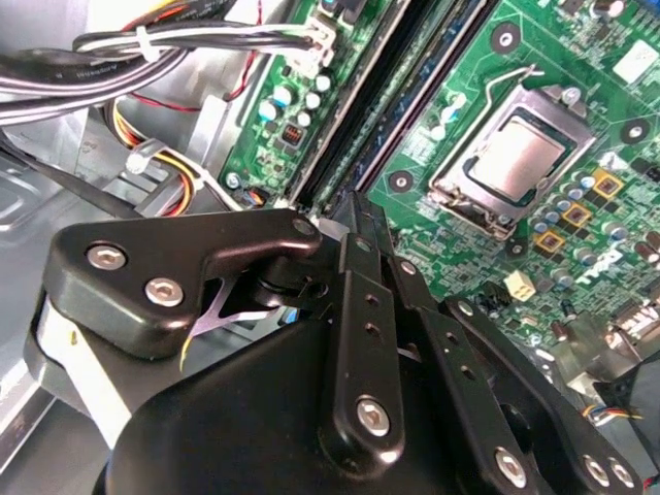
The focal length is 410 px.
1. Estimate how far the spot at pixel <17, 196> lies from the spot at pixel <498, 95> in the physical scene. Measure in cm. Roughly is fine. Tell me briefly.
23 centimetres or so.
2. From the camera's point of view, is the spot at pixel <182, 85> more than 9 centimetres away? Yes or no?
yes
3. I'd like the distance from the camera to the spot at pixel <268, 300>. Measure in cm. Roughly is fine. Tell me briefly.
It's 11 centimetres away.
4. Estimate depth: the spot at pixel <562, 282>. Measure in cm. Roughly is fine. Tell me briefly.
Estimated at 22 centimetres.
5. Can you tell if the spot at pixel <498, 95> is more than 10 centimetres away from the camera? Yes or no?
yes
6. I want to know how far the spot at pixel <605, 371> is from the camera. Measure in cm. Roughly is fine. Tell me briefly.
22 centimetres, roughly.
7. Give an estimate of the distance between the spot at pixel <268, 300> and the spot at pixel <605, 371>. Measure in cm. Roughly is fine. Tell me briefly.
I'd say 21 centimetres.
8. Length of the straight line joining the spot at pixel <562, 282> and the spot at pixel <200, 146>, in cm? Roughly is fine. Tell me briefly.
The distance is about 21 centimetres.
